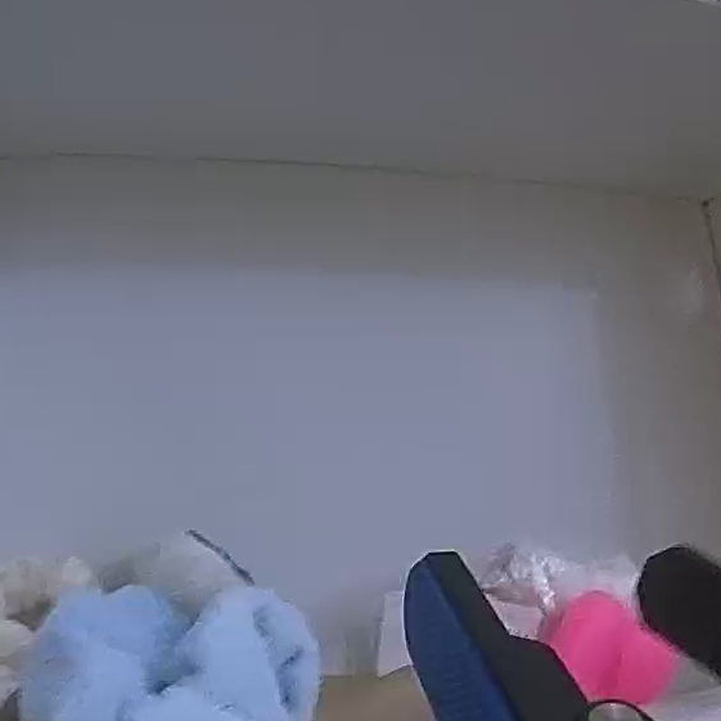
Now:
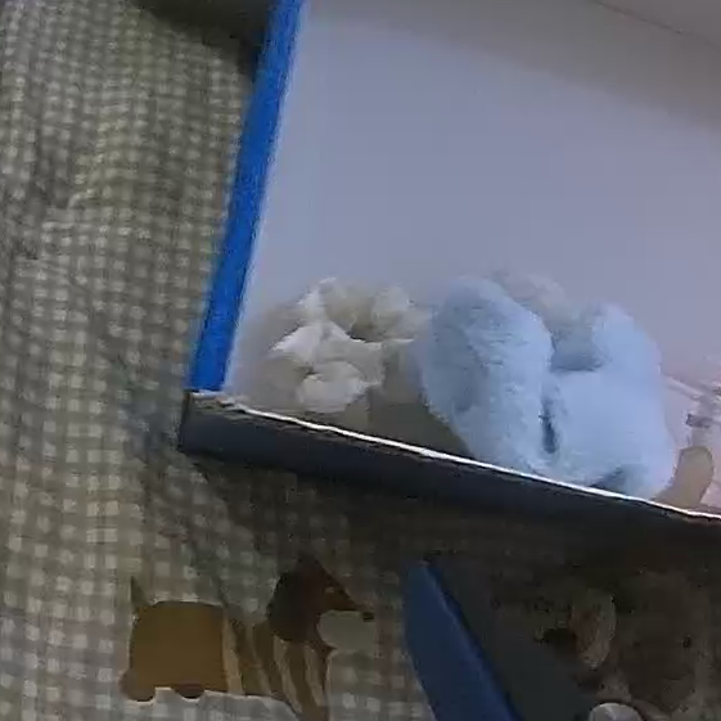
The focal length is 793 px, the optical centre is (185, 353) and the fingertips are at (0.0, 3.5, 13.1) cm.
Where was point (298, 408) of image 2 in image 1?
out of view
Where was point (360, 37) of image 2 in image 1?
[39, 284]
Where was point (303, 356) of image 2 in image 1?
out of view
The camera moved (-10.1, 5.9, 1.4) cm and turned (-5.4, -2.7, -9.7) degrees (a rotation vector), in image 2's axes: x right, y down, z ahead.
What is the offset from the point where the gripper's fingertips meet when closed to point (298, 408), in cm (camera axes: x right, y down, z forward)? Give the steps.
Match in image 1: out of view, so can't triangulate
Depth by eye: about 22.2 cm
Right of the camera = (x - centre x) * depth / focal length = (298 - 185) * 22.2 / 793 = 3.2 cm
Down from the camera = (y - centre y) * depth / focal length = (408 - 353) * 22.2 / 793 = 1.5 cm
From the fingertips = (right, down, depth) - fingertips = (3.2, 1.5, 22.2) - (0.0, 3.5, 13.1) = (3.2, -2.0, 9.1) cm
Between the fingers? no
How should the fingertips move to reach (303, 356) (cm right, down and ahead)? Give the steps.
Match in image 1: out of view, so can't triangulate
Depth by eye: about 22.4 cm
Right of the camera = (x - centre x) * depth / focal length = (303 - 185) * 22.4 / 793 = 3.3 cm
Down from the camera = (y - centre y) * depth / focal length = (356 - 353) * 22.4 / 793 = 0.1 cm
From the fingertips = (right, down, depth) - fingertips = (3.3, 0.1, 22.4) - (0.0, 3.5, 13.1) = (3.3, -3.4, 9.3) cm
Between the fingers? no
